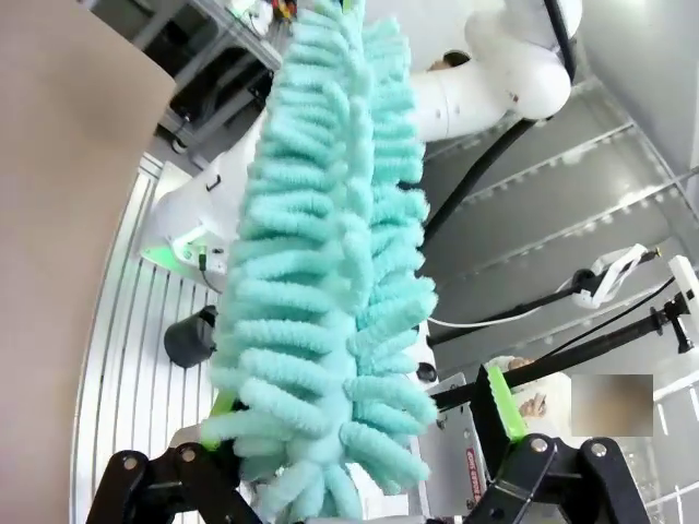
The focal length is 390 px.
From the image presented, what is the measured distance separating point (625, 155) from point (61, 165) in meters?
2.441

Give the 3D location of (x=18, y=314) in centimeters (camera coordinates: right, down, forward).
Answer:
(-35.8, 3.5, 30.5)

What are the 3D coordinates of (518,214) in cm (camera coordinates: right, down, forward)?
(89.8, -37.8, 205.8)

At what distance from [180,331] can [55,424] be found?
23.5 cm

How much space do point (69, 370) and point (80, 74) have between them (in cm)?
49.6

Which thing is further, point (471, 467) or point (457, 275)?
point (457, 275)

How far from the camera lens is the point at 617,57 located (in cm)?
158.4

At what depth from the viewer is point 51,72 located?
428mm

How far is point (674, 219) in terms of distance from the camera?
5.335 ft

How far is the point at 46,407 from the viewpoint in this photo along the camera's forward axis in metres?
0.296

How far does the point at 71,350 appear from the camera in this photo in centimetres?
35.1

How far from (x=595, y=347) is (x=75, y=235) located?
1.953 ft

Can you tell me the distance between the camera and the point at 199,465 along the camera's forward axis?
0.087 metres

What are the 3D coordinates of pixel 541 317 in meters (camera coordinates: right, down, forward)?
(0.975, 0.186, 1.935)

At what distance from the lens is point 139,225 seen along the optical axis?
0.605 m

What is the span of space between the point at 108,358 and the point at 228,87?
192.5 centimetres

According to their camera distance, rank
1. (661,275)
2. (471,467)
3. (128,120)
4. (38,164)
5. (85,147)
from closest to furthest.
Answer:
(38,164) < (85,147) < (128,120) < (471,467) < (661,275)

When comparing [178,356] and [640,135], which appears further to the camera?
[640,135]

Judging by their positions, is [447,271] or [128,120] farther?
[447,271]

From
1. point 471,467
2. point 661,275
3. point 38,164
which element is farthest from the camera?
point 661,275

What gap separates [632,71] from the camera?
1.531m

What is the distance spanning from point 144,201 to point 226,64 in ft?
5.476

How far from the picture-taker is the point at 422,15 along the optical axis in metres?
2.526
